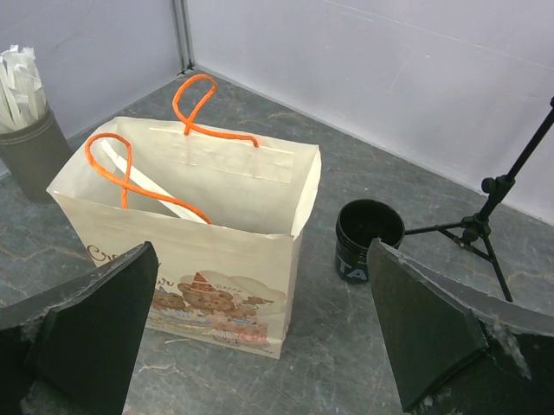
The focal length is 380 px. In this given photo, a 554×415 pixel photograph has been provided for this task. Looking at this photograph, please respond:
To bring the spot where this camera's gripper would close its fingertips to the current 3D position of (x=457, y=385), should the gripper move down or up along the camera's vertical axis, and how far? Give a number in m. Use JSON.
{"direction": "down", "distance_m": 0.021}

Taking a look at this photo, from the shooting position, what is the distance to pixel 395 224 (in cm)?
51.3

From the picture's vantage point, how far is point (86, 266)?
570 mm

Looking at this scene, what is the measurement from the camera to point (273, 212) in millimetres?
434

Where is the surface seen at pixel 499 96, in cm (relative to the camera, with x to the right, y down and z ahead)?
(36.5, -18.2, 62.0)

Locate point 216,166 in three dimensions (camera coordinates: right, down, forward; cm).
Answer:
(-6.5, -4.4, 40.4)

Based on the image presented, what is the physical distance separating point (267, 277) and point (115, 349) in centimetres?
23.2

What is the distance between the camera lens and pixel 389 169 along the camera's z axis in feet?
2.445

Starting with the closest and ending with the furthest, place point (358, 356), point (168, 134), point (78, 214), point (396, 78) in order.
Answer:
point (78, 214)
point (168, 134)
point (358, 356)
point (396, 78)

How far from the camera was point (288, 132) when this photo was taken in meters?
0.810

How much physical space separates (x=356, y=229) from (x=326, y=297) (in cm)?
10.9

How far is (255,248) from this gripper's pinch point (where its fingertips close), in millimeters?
154

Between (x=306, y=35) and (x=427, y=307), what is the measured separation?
2.521 feet

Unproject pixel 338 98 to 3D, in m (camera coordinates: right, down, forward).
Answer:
(0.132, -0.232, 0.803)

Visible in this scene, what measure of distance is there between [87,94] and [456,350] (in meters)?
0.939

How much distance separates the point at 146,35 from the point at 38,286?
63.7 centimetres

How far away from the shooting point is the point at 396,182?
719 millimetres

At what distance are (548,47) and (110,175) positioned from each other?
62.2 centimetres

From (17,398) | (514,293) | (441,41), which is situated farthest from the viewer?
(441,41)

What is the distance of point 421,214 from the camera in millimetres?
668

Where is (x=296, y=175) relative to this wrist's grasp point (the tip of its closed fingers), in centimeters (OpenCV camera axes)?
(2.6, -5.0, 23.7)

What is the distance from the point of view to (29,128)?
55.5 cm

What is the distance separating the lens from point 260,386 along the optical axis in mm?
465

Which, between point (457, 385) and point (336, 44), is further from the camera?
point (336, 44)

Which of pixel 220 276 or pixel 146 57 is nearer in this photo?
pixel 220 276

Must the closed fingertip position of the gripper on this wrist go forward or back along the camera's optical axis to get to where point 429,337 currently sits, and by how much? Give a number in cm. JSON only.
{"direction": "back", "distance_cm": 5.4}

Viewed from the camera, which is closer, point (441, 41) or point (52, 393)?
point (52, 393)
